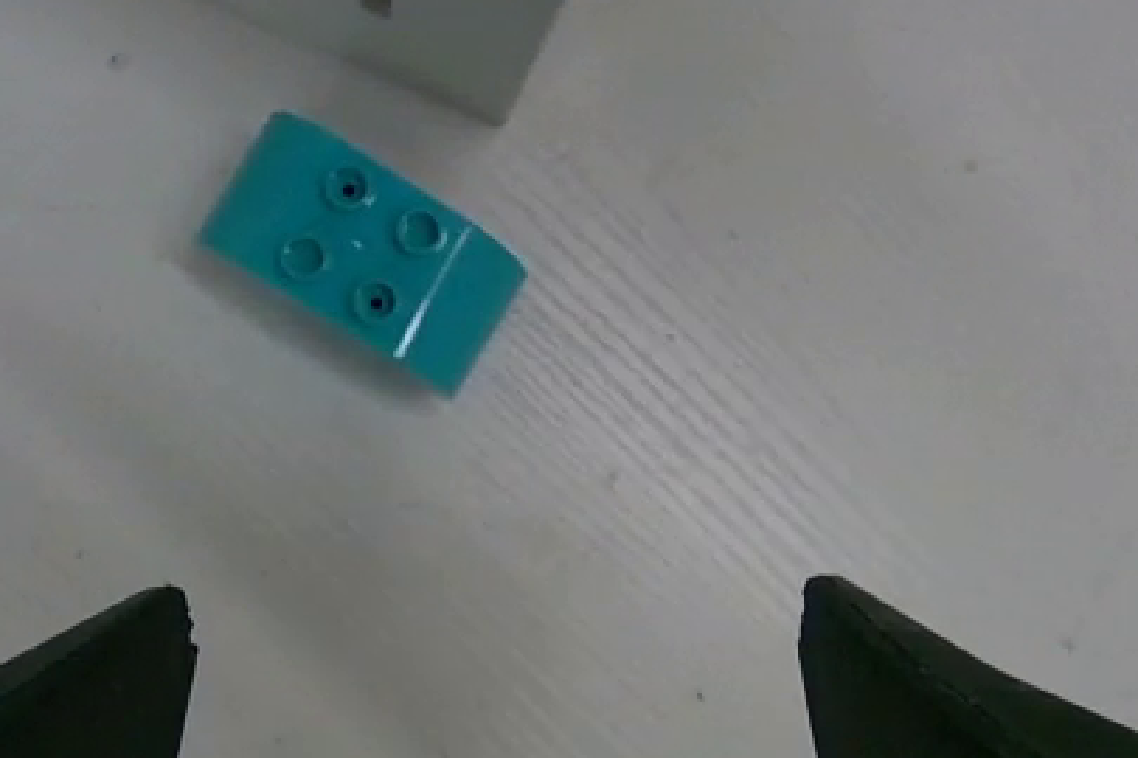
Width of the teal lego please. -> roughly 0.031 m
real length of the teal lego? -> roughly 0.059 m
